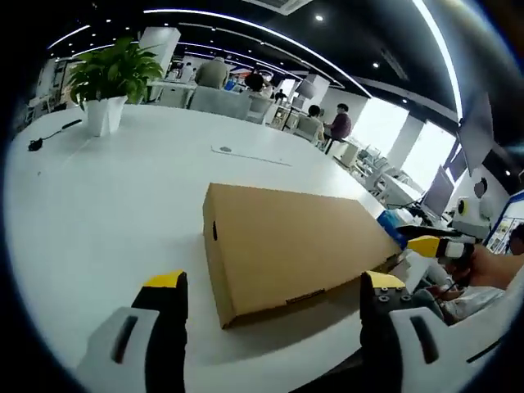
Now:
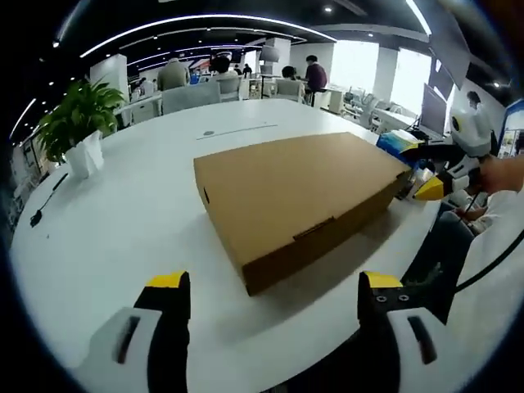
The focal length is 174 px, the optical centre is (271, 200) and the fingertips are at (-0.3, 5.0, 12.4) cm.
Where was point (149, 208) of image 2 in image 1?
[147, 204]
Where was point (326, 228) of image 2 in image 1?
[315, 296]
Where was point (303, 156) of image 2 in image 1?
[310, 217]
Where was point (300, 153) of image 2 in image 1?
[308, 212]
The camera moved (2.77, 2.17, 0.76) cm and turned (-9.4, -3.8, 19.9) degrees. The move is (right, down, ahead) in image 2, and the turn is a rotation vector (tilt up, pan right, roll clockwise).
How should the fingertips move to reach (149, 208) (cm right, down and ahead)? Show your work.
Same point in image 1: (147, 204)
Lens distortion: too large to triangulate
Depth by eye: about 25.8 cm
Right of the camera: about -22.1 cm
Down from the camera: about 1.4 cm
Offset = (right, down, depth) - fingertips = (-22.1, 1.4, 25.8) - (-0.3, 5.0, 12.4) = (-21.8, -3.6, 13.4) cm
Between the fingers? no
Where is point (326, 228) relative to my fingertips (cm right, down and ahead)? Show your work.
Same point in image 1: (315, 296)
Lens distortion: too large to triangulate
Depth by eye: about 13.9 cm
Right of the camera: about 4.6 cm
Down from the camera: about 2.3 cm
Offset = (right, down, depth) - fingertips = (4.6, 2.3, 13.9) - (-0.3, 5.0, 12.4) = (4.9, -2.7, 1.5) cm
Between the fingers? no
